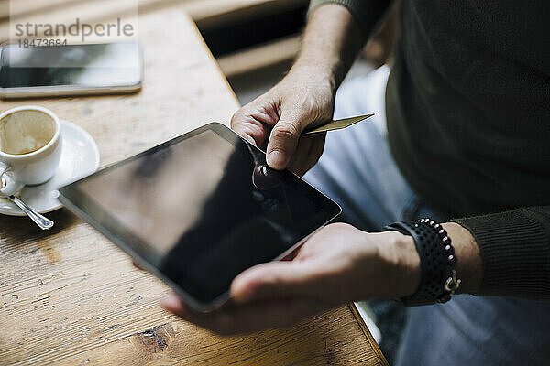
1. Does the tablet computer at (200, 210) fit in 0.1 metres of space side to side? True or false?
false
2. How long is the tablet computer at (200, 210), as best you can tell (meters)?
0.250 metres
